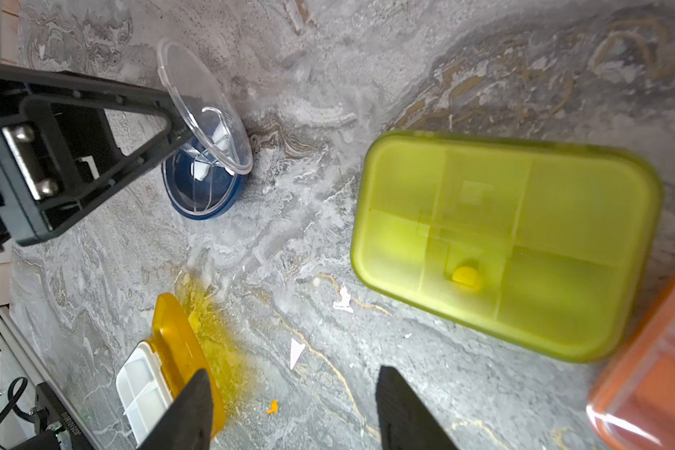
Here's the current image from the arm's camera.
Keeping the round dark-blue pillbox at pixel <203, 186> where it is, which way must the lime-olive pillbox at pixel <502, 240> be moved to reach it, right or left? Return JSON.
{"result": "left"}
To reach where the lime-olive pillbox at pixel <502, 240> sits, must the round dark-blue pillbox at pixel <203, 186> move closer to the camera or farther from the camera? Return JSON.
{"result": "closer"}
